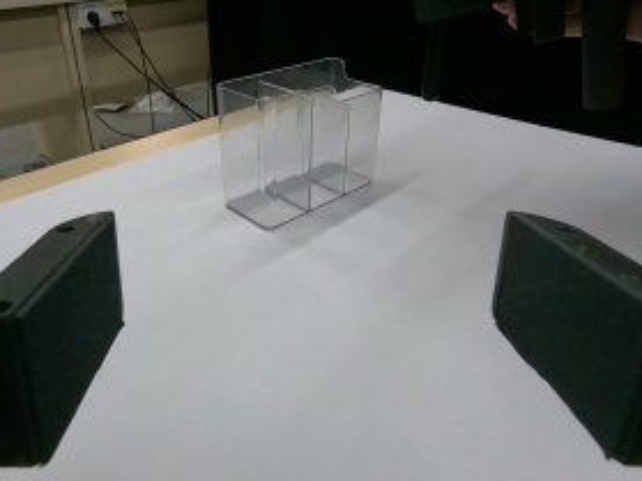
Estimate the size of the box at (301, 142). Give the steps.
True size ≈ 12.0 cm
Endpoints: (297, 64), (306, 211)
Size in the image = √((306 − 297)² + (211 − 64)²) = 147 px
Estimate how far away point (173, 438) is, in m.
0.226
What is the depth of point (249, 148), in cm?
36.2
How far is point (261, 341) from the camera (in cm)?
27.8
